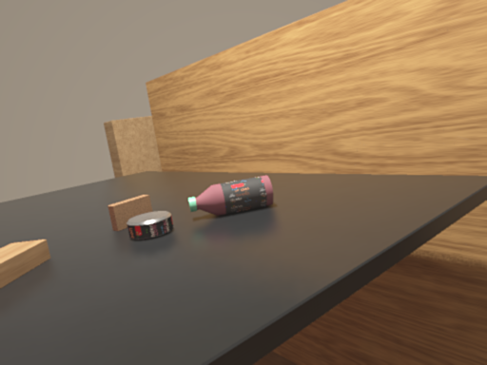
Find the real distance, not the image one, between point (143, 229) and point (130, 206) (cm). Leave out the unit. 14.9
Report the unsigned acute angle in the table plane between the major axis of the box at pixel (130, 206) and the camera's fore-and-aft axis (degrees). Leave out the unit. 38
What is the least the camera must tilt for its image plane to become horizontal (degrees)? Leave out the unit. 81
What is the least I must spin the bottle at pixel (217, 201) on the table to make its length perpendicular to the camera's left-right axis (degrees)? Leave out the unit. 79
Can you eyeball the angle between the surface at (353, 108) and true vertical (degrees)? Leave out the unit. 0
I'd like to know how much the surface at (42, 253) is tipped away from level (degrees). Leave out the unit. 90
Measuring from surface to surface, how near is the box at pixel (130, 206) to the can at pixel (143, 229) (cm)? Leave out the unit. 6.3
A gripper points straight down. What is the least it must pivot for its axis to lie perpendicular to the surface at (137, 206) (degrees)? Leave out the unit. 90
